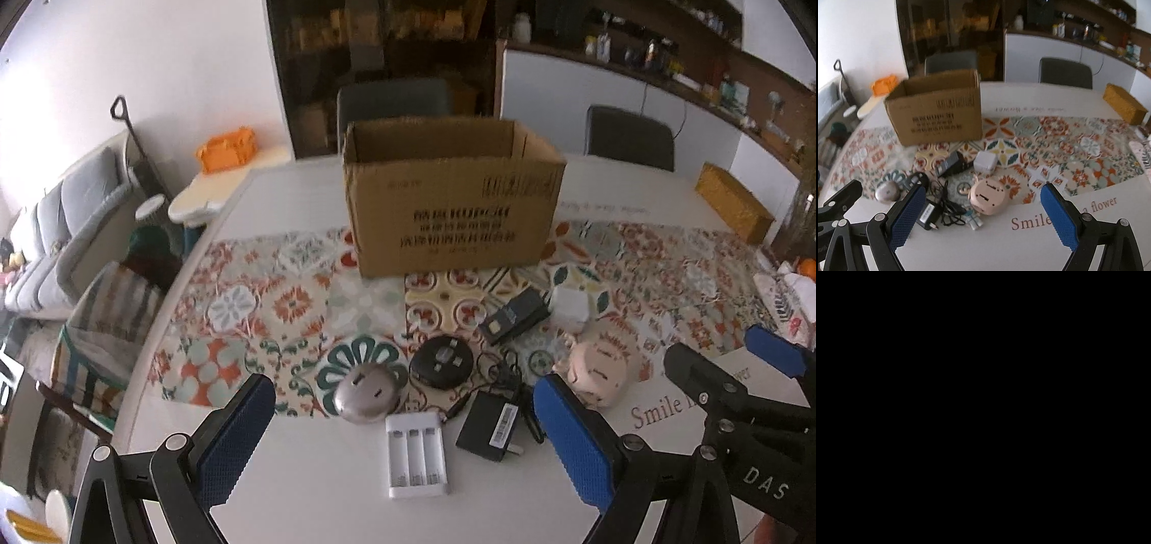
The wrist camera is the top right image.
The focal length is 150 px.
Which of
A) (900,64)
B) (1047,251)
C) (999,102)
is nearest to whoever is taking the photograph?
(1047,251)

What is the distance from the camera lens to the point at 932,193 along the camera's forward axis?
0.939 ft

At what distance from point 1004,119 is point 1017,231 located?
33.1cm

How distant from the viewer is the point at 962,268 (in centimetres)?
17.6

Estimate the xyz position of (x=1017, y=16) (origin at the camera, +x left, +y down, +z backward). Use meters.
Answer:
(-0.285, -1.026, -0.978)

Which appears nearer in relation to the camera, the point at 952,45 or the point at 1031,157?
the point at 1031,157

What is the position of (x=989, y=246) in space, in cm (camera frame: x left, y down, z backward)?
(-0.9, 18.8, -20.8)

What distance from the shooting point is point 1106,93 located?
601 mm

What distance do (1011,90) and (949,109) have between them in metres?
0.39

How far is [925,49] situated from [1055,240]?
55.76 inches

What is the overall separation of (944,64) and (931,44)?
37.4 cm

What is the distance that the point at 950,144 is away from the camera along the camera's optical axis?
397mm

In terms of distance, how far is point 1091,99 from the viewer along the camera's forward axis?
60.5 cm

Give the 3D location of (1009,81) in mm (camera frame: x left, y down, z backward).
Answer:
(-199, -432, -1145)

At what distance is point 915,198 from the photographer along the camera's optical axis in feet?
0.30

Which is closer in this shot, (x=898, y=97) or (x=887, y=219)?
(x=887, y=219)

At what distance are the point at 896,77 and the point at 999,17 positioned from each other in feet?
4.19

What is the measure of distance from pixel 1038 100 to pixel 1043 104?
0.03m

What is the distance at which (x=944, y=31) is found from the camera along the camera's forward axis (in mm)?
989

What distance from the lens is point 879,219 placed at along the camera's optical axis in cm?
6.1

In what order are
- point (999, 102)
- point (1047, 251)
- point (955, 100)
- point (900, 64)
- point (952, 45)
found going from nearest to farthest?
1. point (1047, 251)
2. point (955, 100)
3. point (999, 102)
4. point (952, 45)
5. point (900, 64)

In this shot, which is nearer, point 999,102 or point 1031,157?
point 1031,157

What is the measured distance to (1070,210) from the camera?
0.234 ft
